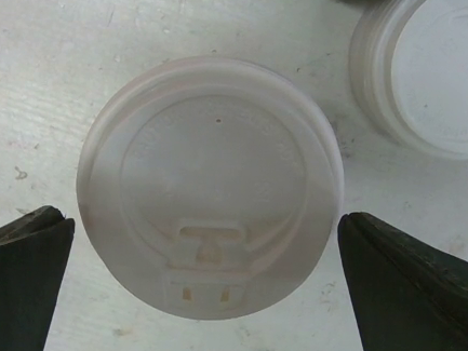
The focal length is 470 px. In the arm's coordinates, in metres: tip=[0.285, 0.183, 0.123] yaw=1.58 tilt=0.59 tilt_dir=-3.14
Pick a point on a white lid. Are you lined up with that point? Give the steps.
White lid: pixel (210, 164)
Where the gripper would land: (202, 215)
Gap right in the image ≈ 0.002 m
Gap up in the image ≈ 0.017 m
Image right, in the arm's axes = (cos(yaw), sin(yaw)) = (cos(1.58), sin(1.58)) = (-0.009, 1.000)
Image up, in the arm's axes = (-sin(yaw), cos(yaw)) = (-1.000, -0.009)
Move = gap right * image right + gap up * image up = 0.002 * (-0.009, 1.000) + 0.017 * (-1.000, -0.009) = (-0.017, 0.002) m
Goal = tip + move = (0.285, 0.183) + (-0.017, 0.002) = (0.268, 0.185) m
Length of the move = sqrt((-0.017)^2 + 0.002^2) = 0.017 m
Lined up (within 0.02 m)? 0.017 < 0.02, so yes
